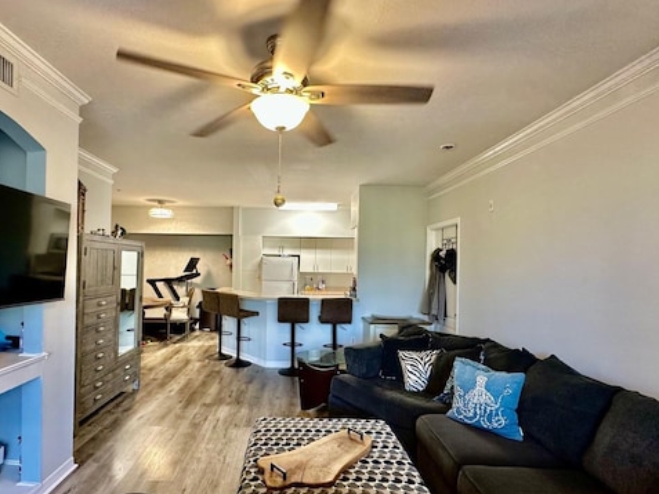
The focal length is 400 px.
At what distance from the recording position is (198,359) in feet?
19.7

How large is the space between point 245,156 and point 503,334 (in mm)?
3039

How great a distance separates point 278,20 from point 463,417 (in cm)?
260

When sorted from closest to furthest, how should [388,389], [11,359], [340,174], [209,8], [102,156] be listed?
[209,8] < [11,359] < [388,389] < [102,156] < [340,174]

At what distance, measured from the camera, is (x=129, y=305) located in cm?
447

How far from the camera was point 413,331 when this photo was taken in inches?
169

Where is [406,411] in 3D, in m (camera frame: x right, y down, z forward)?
(0.57, 1.26, 3.07)

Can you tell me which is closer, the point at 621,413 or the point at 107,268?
the point at 621,413

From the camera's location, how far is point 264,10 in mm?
1821

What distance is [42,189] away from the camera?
2.33 metres

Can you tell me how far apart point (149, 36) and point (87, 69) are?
599 mm

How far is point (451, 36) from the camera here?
209cm

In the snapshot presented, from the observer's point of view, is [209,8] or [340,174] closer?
[209,8]

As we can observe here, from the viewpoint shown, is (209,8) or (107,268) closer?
(209,8)

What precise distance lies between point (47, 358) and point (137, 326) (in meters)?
2.32

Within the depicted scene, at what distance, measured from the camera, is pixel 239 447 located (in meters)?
3.13

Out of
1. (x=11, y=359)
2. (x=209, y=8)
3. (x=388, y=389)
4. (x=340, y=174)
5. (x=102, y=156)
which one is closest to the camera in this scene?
(x=209, y=8)

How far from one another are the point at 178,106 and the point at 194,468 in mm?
2620

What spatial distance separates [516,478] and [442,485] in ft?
1.67

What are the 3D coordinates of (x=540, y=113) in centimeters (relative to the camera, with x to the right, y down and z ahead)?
(152, -96, 315)

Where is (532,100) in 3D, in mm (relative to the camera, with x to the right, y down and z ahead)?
(1341, -979, 2899)

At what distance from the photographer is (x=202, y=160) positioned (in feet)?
14.2

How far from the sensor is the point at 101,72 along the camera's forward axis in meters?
2.31
